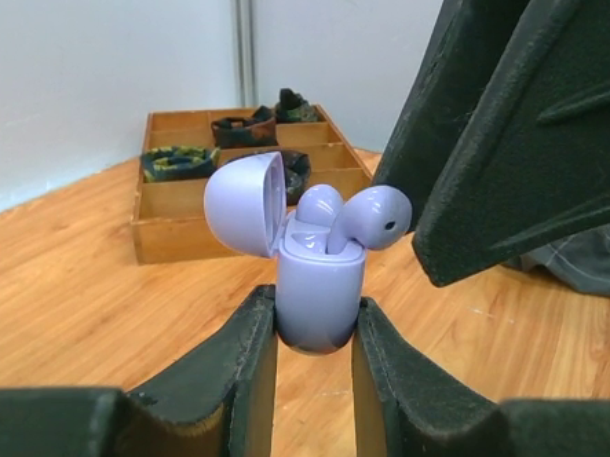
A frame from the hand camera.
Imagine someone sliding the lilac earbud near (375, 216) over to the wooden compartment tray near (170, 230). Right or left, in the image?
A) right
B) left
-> B
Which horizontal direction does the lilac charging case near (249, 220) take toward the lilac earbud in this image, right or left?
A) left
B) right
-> B
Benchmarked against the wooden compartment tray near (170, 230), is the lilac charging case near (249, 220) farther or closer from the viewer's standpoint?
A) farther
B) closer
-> B
